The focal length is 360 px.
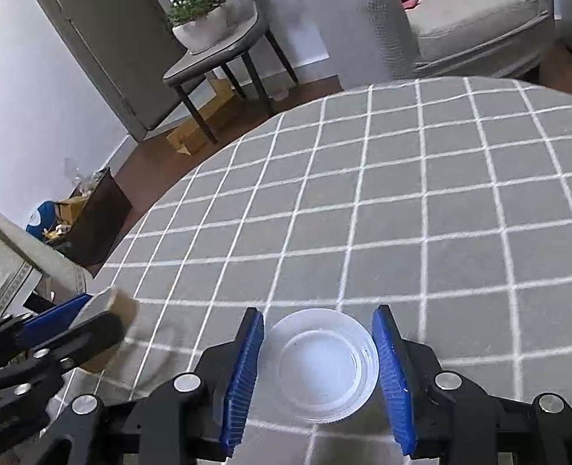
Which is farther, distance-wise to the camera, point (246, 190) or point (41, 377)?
point (246, 190)

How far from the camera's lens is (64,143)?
180.7 cm

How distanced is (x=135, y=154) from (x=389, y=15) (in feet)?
6.555

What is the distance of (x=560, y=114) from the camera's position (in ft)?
0.562

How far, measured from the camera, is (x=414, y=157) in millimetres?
209

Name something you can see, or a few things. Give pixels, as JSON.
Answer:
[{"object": "clear plastic cup", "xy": [324, 373]}]

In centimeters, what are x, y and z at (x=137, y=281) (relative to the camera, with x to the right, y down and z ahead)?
(-11.7, 3.9, 26.0)

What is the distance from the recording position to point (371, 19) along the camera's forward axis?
0.637 metres

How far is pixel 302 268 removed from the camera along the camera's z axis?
193 millimetres

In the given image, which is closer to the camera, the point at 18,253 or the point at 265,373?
the point at 265,373

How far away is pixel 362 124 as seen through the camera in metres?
0.256

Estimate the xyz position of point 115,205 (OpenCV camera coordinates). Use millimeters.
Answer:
(-816, -120, 1547)

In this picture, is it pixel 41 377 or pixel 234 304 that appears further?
pixel 234 304

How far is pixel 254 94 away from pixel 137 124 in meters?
1.045

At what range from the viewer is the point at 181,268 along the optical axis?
244 millimetres

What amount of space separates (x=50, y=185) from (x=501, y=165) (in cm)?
217.0

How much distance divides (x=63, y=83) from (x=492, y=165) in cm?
238.7

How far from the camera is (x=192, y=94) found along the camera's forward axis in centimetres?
248.0
